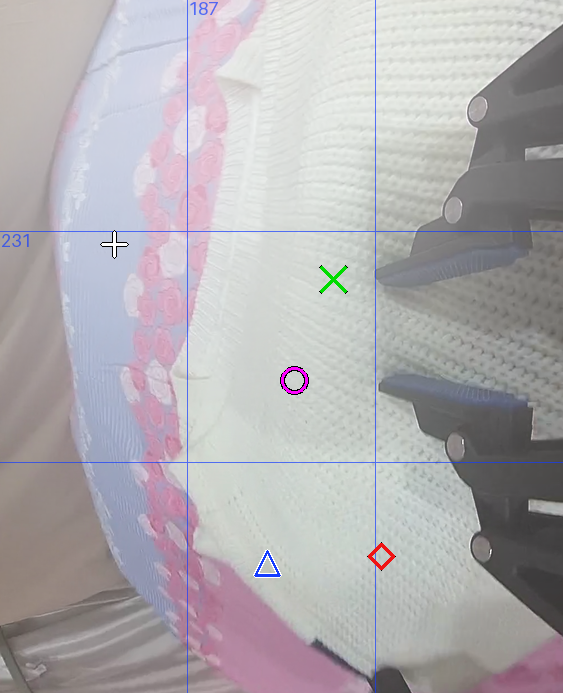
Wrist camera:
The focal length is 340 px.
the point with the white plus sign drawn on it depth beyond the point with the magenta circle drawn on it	13.2cm
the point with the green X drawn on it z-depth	13.9cm
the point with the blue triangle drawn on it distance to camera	18.6cm
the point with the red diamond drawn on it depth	13.6cm
